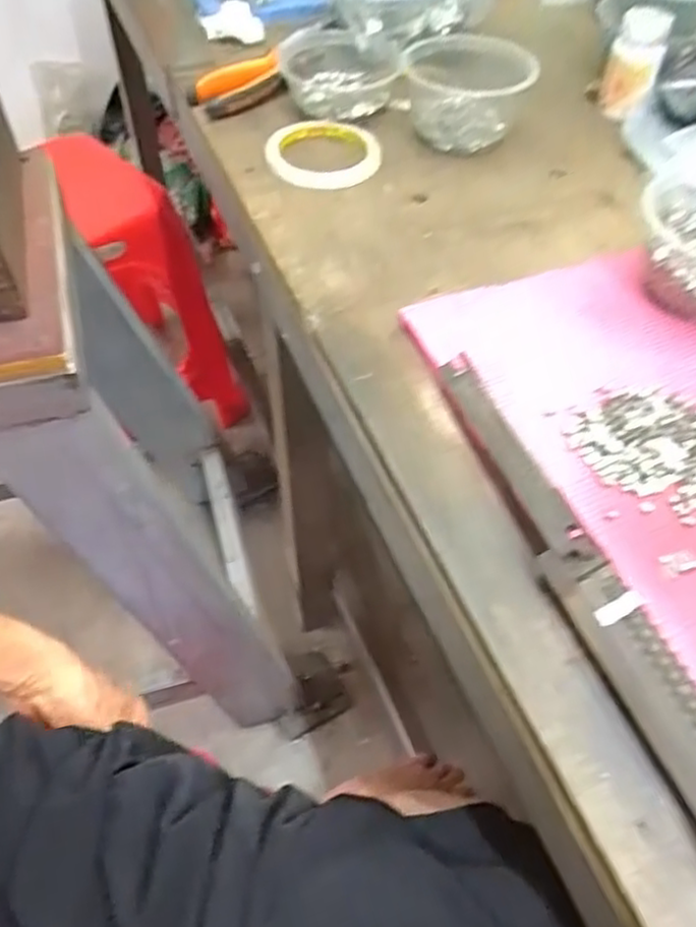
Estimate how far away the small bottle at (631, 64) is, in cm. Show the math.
Edges: (652, 6), (613, 120)
Physical size ≈ 11.1 cm
Size in the image = sqrt((652 - 613)^2 + (120 - 6)^2) = 120 px
Focal length ≈ 700 px
Depth = focal length * physical size / size in the image = 700 * 11.1 / 120 = 64.8 cm
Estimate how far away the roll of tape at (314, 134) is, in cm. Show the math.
Edges: (264, 155), (382, 155)
Physical size ≈ 10.6 cm
Size in the image = 382 - 264 = 118 px
Depth = focal length * physical size / size in the image = 700 * 10.6 / 118 = 62.9 cm
